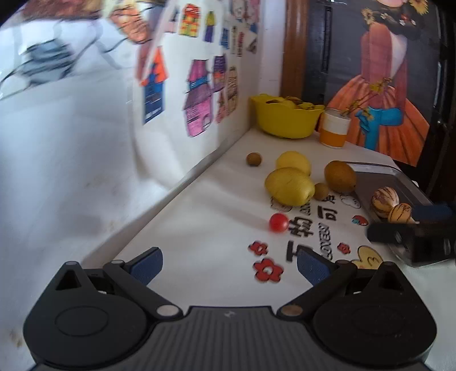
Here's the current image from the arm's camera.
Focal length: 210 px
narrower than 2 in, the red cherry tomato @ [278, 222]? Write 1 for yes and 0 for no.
1

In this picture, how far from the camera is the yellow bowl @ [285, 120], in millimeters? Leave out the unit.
494

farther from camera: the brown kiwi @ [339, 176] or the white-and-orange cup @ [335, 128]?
white-and-orange cup

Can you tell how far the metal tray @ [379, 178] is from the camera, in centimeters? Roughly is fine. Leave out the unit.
39

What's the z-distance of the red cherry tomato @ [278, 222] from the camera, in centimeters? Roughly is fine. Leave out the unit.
24

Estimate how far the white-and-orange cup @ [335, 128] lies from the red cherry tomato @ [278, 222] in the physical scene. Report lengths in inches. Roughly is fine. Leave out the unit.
16

